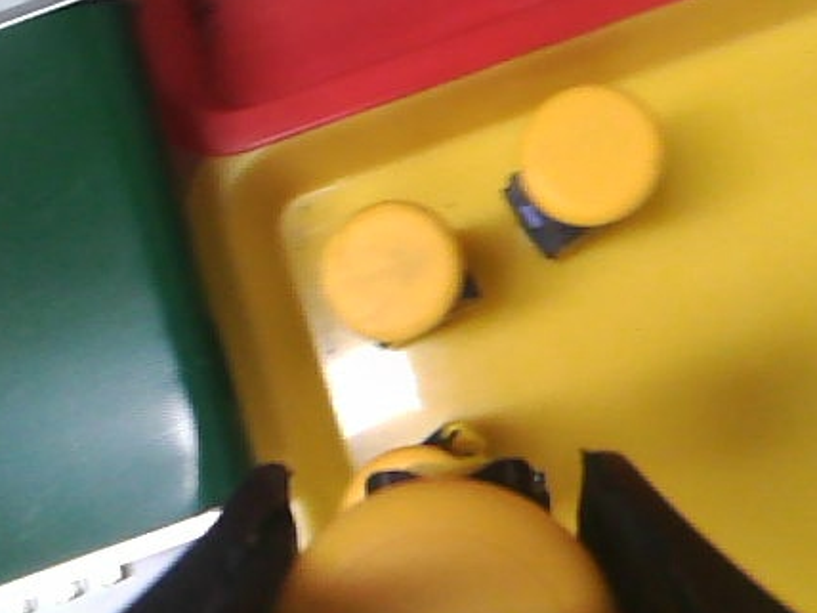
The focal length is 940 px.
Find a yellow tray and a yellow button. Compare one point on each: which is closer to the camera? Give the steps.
Yellow tray: at (808, 337), depth ≈ 31.5 cm
Yellow button: at (592, 146), depth ≈ 25.1 cm
Depths: 25.1 < 31.5
Closer: yellow button
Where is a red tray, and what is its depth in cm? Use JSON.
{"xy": [277, 35], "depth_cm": 33.7}
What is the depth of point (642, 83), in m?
0.328
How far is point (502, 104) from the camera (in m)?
0.318
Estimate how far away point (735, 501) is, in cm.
31.1
